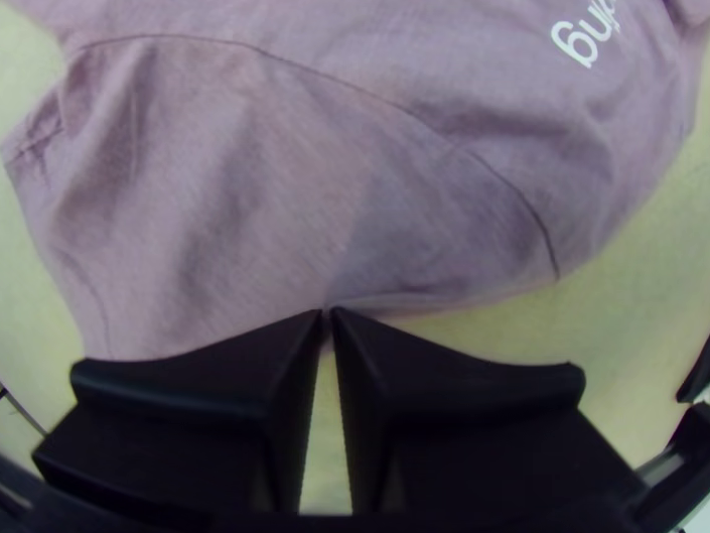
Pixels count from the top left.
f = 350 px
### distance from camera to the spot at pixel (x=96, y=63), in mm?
It's about 71 mm away.

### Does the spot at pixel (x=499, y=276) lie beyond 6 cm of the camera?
yes

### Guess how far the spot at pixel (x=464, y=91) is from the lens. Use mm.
Close to 97 mm.

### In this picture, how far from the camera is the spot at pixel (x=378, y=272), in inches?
Roughly 4.5 in.

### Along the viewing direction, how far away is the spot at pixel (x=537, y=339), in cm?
The camera is 13.2 cm from the spot at pixel (x=537, y=339).

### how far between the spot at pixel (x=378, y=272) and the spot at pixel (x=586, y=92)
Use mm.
approx 106 mm

